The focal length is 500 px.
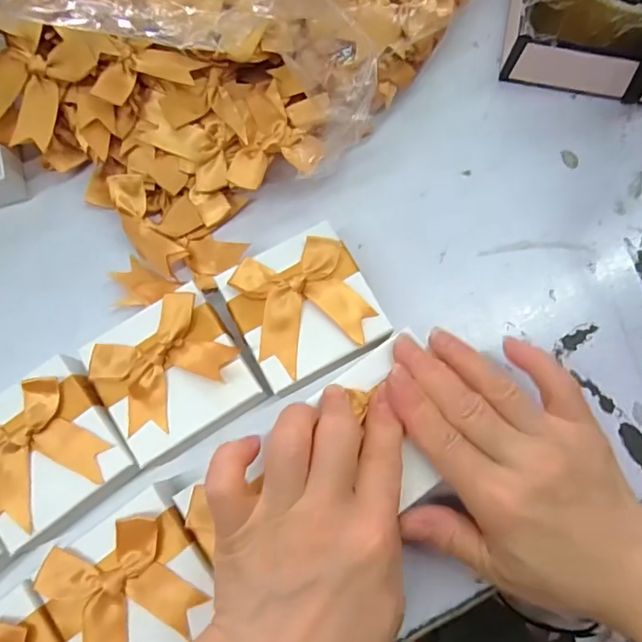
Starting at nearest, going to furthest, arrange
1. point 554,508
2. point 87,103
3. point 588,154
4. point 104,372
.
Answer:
point 554,508, point 104,372, point 87,103, point 588,154

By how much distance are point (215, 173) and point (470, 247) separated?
152 millimetres

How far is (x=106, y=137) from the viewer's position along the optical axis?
0.27m

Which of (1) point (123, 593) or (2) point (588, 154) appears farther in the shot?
(2) point (588, 154)

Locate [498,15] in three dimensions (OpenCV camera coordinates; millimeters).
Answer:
(112, -193, 328)

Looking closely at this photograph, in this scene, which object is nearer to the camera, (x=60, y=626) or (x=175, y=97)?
(x=60, y=626)

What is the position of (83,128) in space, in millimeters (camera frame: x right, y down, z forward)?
(-130, -106, 274)

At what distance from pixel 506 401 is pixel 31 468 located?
0.745 feet

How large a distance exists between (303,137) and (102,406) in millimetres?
179

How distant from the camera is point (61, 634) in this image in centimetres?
21.9

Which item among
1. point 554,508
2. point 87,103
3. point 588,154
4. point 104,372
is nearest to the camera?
point 554,508

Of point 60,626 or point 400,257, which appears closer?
point 60,626

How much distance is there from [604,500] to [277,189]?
23.0cm

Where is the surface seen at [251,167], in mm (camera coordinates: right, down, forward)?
(-38, -84, 275)

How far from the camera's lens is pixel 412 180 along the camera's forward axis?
29.9 cm

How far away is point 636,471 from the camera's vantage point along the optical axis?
10.48 inches

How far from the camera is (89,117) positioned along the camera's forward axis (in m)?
0.27

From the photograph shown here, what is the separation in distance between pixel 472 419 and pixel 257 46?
9.02 inches

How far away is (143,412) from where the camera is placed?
0.793ft

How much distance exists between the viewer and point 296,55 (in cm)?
29.0

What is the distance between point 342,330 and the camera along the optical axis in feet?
0.83

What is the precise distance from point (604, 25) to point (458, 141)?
89 mm

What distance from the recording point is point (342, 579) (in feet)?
0.60
